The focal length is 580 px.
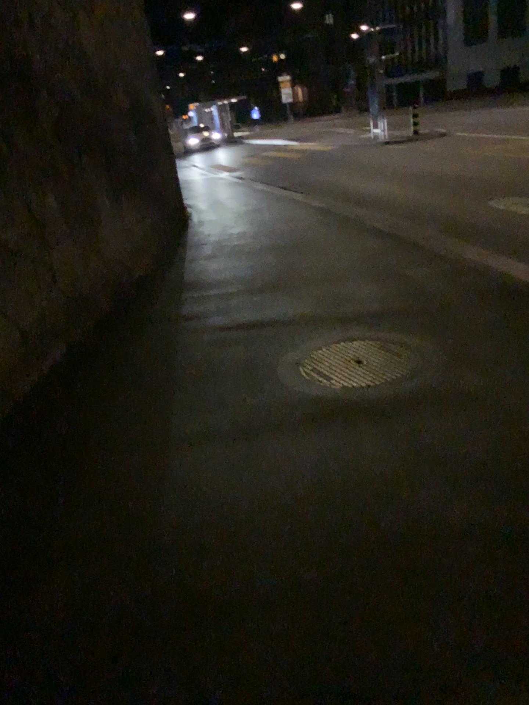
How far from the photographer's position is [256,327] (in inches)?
168

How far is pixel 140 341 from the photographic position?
4.25 m

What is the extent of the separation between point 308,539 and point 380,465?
543 millimetres

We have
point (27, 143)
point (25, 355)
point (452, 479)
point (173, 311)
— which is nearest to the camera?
point (452, 479)

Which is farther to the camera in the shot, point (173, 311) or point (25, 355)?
point (173, 311)

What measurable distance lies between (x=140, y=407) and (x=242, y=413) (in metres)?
0.62

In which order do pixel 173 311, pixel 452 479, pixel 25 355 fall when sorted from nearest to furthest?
pixel 452 479, pixel 25 355, pixel 173 311

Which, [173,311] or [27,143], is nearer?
[27,143]

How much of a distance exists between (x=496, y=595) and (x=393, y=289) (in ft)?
10.7

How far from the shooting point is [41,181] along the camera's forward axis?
13.7 feet

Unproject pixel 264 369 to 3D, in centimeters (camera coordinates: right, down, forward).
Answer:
(1, 15, 356)

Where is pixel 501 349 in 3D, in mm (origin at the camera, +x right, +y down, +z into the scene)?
(1432, 30, 3471)

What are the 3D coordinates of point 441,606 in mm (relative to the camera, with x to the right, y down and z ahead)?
(537, 790, 1746)

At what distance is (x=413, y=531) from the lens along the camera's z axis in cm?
205

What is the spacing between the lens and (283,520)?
219cm

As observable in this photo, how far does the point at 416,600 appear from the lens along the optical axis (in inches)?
69.9

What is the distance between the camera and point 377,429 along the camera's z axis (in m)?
2.76

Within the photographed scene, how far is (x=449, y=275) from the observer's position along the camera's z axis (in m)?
4.95

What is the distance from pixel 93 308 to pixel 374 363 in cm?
248

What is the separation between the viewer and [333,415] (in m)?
2.93

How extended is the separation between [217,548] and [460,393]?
1561mm

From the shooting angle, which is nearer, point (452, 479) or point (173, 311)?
point (452, 479)

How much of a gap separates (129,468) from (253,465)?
0.59 metres
